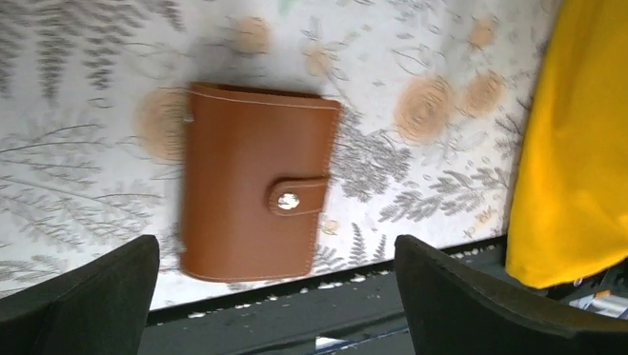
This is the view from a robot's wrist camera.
Input: Distance of pixel (36, 70) from the lens, in meters? Reply in plain English.
Output: Close to 0.169 m.
Input: Pixel (390, 299) from pixel (384, 288), distance, in meters? Reply in plain English.
Output: Roughly 0.013 m in a straight line.
Input: Taking 0.52 m as the threshold, is pixel (471, 132) beyond it from the camera? Return a boolean.
Output: False
Input: Which is at less depth: pixel (384, 288) or pixel (186, 216)? Reply in plain English.
Output: Pixel (186, 216) is closer to the camera.
Input: What's the distance from my viewpoint to pixel (390, 299), in meters? Reply in plain English.
Output: The camera is 0.315 m from pixel (390, 299).
Input: Give me the direct distance from pixel (36, 70) to pixel (471, 132). Use meters. Reply in plain English.
Output: Around 0.248 m, point to point.
